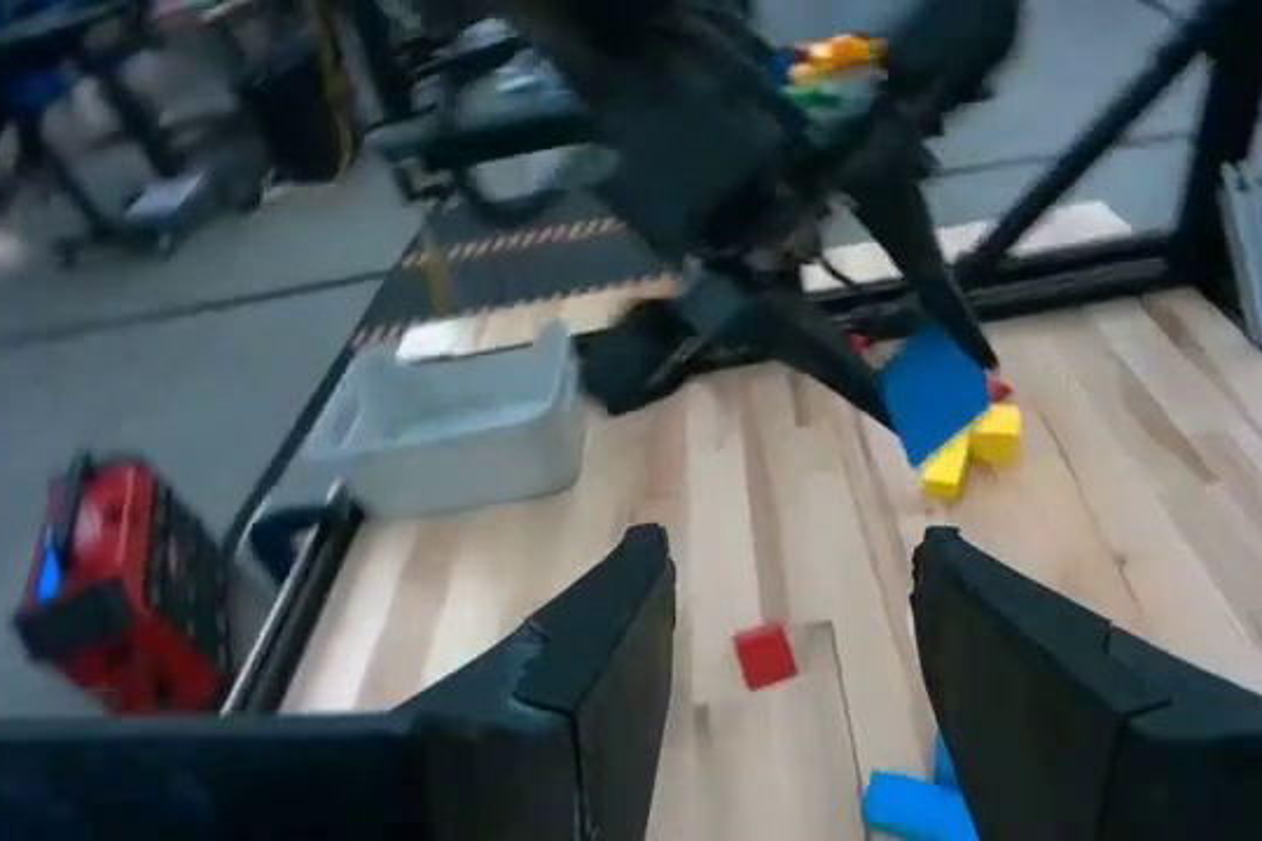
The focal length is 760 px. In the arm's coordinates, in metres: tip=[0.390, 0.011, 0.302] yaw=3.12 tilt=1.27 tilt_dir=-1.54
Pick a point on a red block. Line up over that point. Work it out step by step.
Red block: at (763, 650)
Spot straight below the gripper: below the image
Gap right in the image ≈ -0.044 m
Gap up in the image ≈ 0.201 m
Image right, in the arm's axes = (cos(yaw), sin(yaw)) = (cos(3.12), sin(3.12)) = (-1.000, 0.022)
Image up, in the arm's axes = (-sin(yaw), cos(yaw)) = (-0.022, -1.000)
Move = gap right × image right + gap up × image up = -0.044 × (-1.000, 0.022) + 0.201 × (-0.022, -1.000) = (0.040, -0.202) m
Goal = tip + move = (0.390, 0.011) + (0.040, -0.202) = (0.430, -0.191) m
Distance to move = √(0.040² + (-0.202)²) = 0.206 m
Lined up before moving (within 0.02 m)? 0.206 ≥ 0.02, so no
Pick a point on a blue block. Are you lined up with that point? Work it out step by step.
Blue block: at (935, 384)
Spot straight below the gripper: below the image
Gap right in the image ≈ 0.047 m
Gap up in the image ≈ 0.134 m
Image right, in the arm's axes = (cos(yaw), sin(yaw)) = (cos(3.12), sin(3.12)) = (-1.000, 0.022)
Image up, in the arm's axes = (-sin(yaw), cos(yaw)) = (-0.022, -1.000)
Move = gap right × image right + gap up × image up = 0.047 × (-1.000, 0.022) + 0.134 × (-0.022, -1.000) = (-0.050, -0.133) m
Goal = tip + move = (0.390, 0.011) + (-0.050, -0.133) = (0.340, -0.122) m
Distance to move = √((-0.050)² + (-0.133)²) = 0.142 m
Lined up (within 0.02 m)? 0.142 ≥ 0.02, so no
